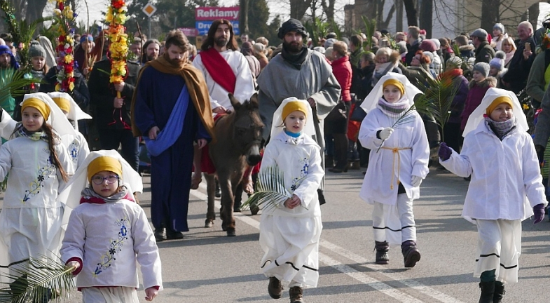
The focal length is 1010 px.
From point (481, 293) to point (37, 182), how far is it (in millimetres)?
3423

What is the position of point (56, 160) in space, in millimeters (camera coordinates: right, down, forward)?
(-1646, 66, 7610)

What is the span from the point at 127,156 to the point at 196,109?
262 cm

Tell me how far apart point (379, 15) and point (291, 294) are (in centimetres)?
3687

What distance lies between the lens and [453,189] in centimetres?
1517

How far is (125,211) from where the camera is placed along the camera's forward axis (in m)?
6.09

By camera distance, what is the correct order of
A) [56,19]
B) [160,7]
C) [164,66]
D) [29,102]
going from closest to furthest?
1. [29,102]
2. [164,66]
3. [56,19]
4. [160,7]

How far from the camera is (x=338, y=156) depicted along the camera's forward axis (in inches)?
698

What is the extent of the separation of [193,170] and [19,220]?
569 cm

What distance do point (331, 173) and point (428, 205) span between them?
4.16m

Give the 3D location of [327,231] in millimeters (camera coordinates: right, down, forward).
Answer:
(598, 913, 11511)

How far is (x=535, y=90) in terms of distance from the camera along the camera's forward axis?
12.1m

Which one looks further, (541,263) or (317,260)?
(541,263)

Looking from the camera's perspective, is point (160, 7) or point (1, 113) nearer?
point (1, 113)

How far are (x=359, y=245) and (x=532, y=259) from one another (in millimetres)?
1818

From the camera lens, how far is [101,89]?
1359 centimetres

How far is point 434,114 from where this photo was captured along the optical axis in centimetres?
856

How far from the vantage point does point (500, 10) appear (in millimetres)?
42003

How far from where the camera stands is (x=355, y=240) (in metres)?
10.9

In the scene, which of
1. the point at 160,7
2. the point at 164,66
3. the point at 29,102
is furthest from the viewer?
the point at 160,7

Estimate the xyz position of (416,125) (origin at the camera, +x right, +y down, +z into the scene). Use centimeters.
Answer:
(137, -25, 979)

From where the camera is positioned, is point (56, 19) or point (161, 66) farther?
point (56, 19)

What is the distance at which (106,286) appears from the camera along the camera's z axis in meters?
6.00
